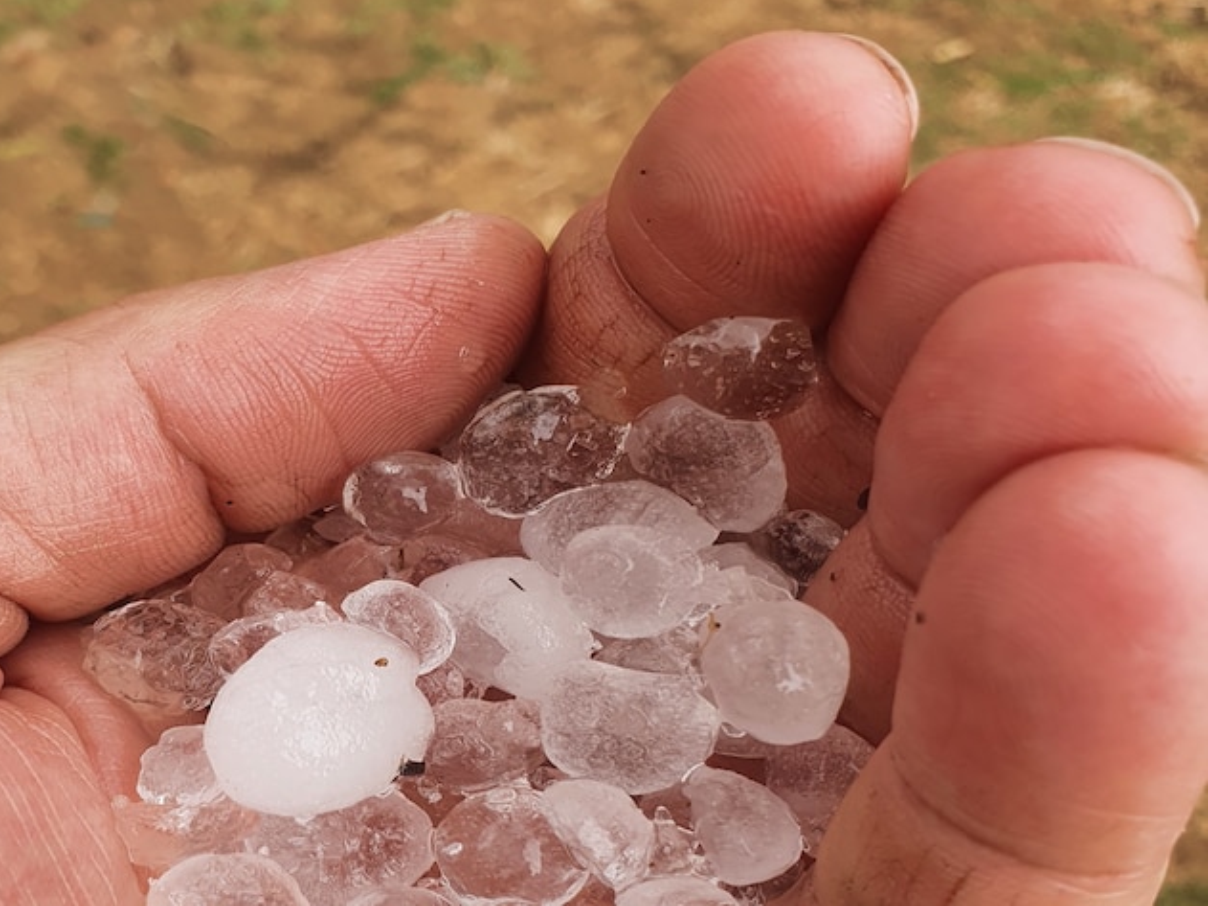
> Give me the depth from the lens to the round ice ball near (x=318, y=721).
15.3 centimetres
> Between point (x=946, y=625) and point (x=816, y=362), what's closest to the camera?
point (x=946, y=625)
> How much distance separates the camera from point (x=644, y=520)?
16.3 centimetres
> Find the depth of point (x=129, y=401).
17.7 centimetres
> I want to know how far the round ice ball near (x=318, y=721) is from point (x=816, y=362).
4.6 centimetres
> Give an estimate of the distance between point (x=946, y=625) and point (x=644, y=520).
3.7 centimetres
